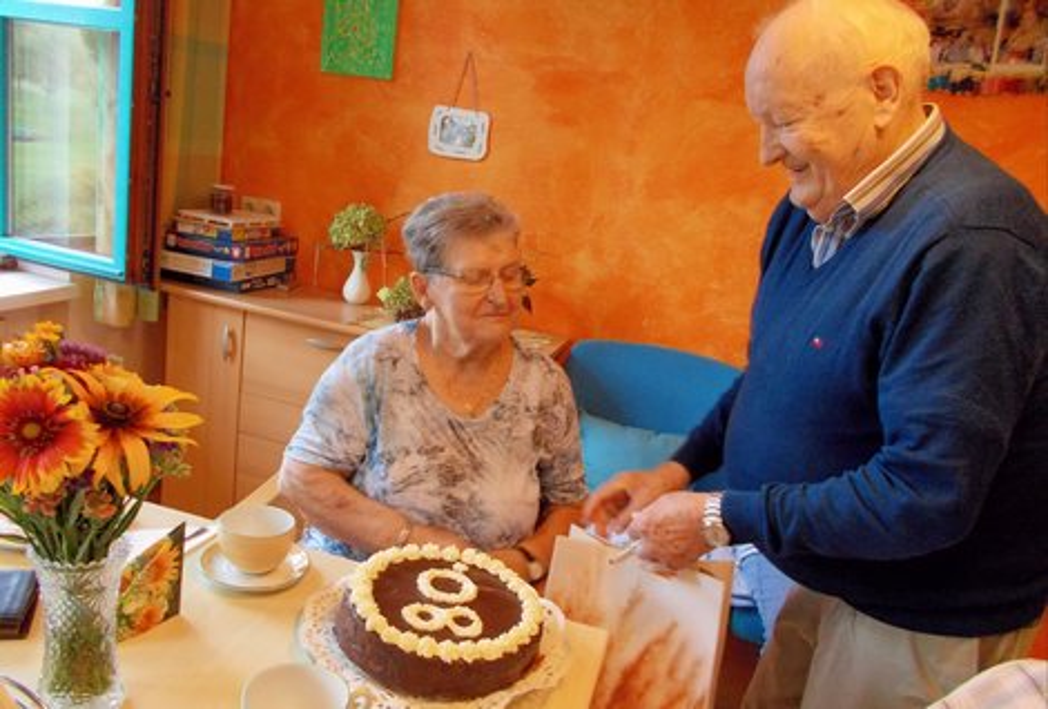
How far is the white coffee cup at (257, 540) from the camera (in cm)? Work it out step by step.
Endpoints: (216, 536), (298, 536)
True size ≈ 11.5 cm
Apparent size = 298 − 216 = 82 px
Focal length ≈ 870 px
Distance = focal length × true size / apparent size = 870 × 11.5 / 82 = 122.0 cm
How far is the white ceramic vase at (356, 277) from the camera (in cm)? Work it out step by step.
Endpoints: (356, 249), (356, 305)
True size ≈ 18.5 cm
Apparent size = 305 − 249 = 56 px
Distance = focal length × true size / apparent size = 870 × 18.5 / 56 = 287.4 cm
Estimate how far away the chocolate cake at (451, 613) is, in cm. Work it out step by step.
Endpoints: (334, 622), (543, 622)
True size ≈ 26.1 cm
Apparent size = 543 − 334 = 209 px
Distance = focal length × true size / apparent size = 870 × 26.1 / 209 = 108.6 cm
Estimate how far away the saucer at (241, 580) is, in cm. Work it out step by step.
Endpoints: (199, 564), (309, 570)
True size ≈ 15.7 cm
Apparent size = √((309 − 199)² + (570 − 564)²) = 110 px
Distance = focal length × true size / apparent size = 870 × 15.7 / 110 = 124.2 cm
